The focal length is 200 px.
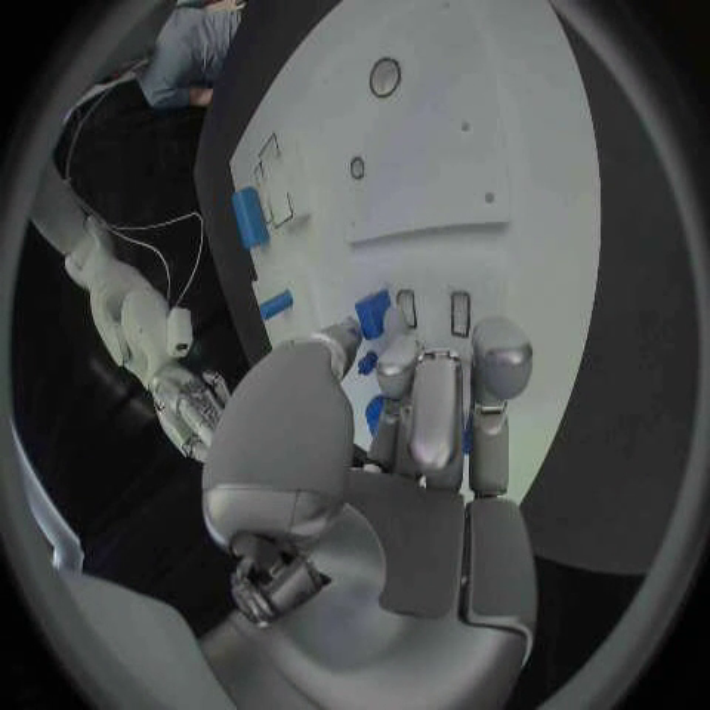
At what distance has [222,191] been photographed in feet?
0.91

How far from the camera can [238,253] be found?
12.50 inches

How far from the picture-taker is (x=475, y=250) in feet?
0.32

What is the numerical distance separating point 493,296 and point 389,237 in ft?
0.24

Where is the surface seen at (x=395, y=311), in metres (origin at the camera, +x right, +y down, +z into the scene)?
(0.024, -0.023, 0.127)

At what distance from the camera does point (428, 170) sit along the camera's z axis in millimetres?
87

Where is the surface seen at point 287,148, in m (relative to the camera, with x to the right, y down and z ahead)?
(-0.061, -0.142, 0.131)

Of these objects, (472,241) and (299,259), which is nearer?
(472,241)

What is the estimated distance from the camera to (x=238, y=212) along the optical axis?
194 mm

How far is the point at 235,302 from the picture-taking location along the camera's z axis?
1.452 ft

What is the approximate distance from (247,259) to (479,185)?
0.34 m

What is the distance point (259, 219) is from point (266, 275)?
0.07 meters

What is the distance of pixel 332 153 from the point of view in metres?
0.12

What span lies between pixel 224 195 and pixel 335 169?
12.15 inches

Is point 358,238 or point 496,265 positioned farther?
point 358,238

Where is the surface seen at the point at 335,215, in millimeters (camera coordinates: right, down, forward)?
(-19, -92, 148)

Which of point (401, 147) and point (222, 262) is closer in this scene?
point (401, 147)

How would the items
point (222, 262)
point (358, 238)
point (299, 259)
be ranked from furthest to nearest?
point (222, 262) → point (299, 259) → point (358, 238)

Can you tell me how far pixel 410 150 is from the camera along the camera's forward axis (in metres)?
0.09

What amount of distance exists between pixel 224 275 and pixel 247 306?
0.14 metres

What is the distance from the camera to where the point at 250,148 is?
177 millimetres

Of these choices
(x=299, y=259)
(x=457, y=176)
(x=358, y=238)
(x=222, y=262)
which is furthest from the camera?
(x=222, y=262)

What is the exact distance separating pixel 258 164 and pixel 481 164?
0.694 ft
